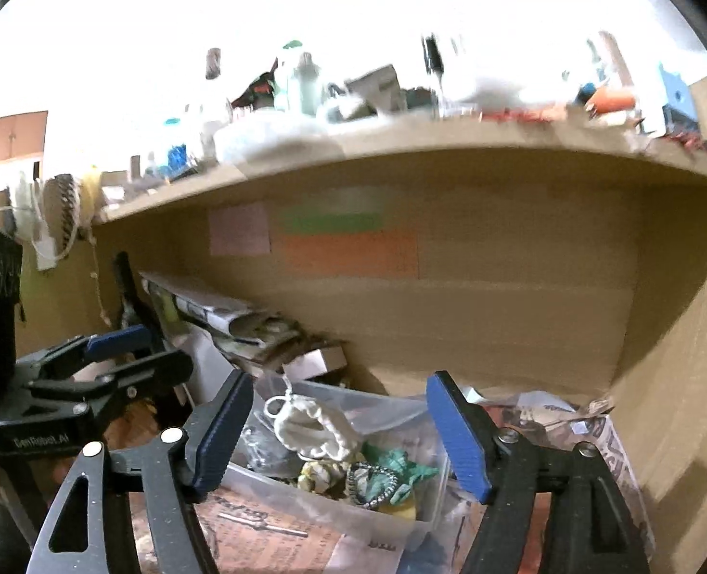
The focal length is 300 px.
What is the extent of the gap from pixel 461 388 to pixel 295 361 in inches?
9.80

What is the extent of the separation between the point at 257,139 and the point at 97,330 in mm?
444

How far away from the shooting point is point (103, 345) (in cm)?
15.8

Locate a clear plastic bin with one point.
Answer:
[395,525]

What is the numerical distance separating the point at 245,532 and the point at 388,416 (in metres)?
0.24

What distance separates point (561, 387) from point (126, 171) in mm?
791

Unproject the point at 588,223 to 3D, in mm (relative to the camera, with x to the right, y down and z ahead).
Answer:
(290, -82, 276)

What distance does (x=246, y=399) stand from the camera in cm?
10.3

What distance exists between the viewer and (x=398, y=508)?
8.76 inches

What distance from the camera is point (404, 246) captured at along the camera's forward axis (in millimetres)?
386

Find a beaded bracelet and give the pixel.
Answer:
[371, 486]

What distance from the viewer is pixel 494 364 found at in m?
0.38

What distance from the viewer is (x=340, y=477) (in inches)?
10.44

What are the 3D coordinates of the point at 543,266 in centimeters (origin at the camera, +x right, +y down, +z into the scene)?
(23.8, -2.8, 31.8)

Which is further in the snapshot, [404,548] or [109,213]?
[109,213]

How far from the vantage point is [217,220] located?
1.634 feet

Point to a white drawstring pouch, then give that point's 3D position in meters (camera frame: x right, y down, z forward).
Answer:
[311, 428], at (-0.043, 0.146, 0.280)

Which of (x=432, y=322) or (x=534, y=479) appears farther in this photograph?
(x=432, y=322)

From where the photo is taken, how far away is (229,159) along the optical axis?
0.602ft

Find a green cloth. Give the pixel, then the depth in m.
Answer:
[402,469], 0.249 m
